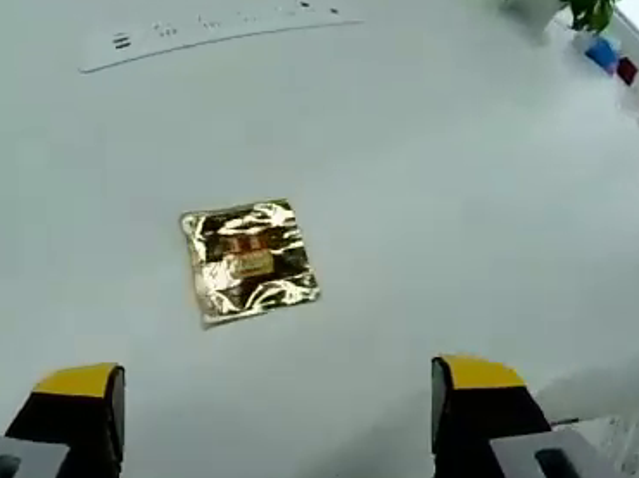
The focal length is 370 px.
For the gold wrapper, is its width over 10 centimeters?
no
